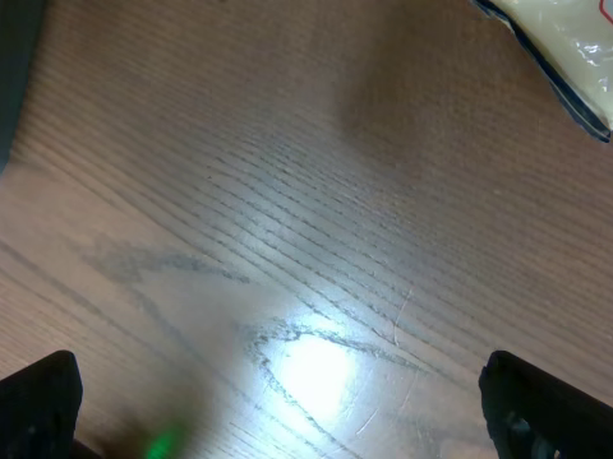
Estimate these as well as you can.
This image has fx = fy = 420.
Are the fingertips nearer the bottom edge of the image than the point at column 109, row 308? Yes.
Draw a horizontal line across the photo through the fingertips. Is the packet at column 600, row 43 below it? No.
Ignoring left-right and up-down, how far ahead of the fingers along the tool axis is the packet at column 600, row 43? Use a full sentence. Projected onto the approach axis, the distance from the fingertips to the packet at column 600, row 43 comes to 7.4 cm.
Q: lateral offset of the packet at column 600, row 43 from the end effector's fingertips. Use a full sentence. To be in line with the packet at column 600, row 43, the fingertips should slide 10.5 cm right.
